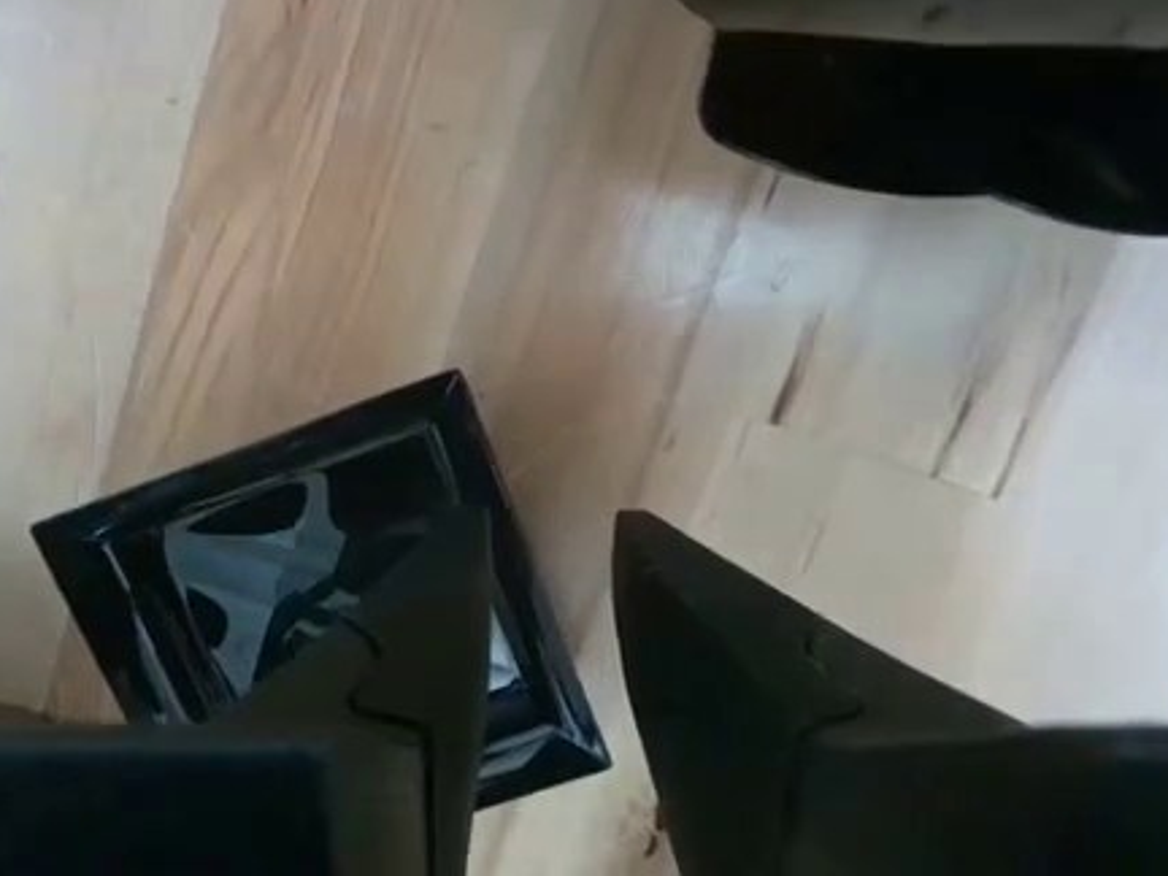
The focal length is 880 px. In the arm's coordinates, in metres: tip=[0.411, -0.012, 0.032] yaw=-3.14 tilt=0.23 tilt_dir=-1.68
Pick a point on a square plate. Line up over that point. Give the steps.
Square plate: pixel (266, 590)
Where the gripper would land: (537, 495)
Offset right in the picture ≈ -0.040 m
Offset up in the picture ≈ -0.012 m
Picture right, in the arm's axes = (cos(yaw), sin(yaw)) = (cos(-3.14), sin(-3.14)) = (-1.000, -0.002)
Picture up, in the arm's axes = (-sin(yaw), cos(yaw)) = (0.002, -1.000)
Move = offset right · picture right + offset up · picture up = -0.040 · (-1.000, -0.002) + (-0.012) · (0.002, -1.000) = (0.040, 0.012) m
New position = tip + move = (0.411, -0.012) + (0.040, 0.012) = (0.451, 0.000) m
Length of the move = √(0.040² + 0.012²) = 0.042 m
Lined up to begin with (within 0.02 m)? 0.042 ≥ 0.02, so no
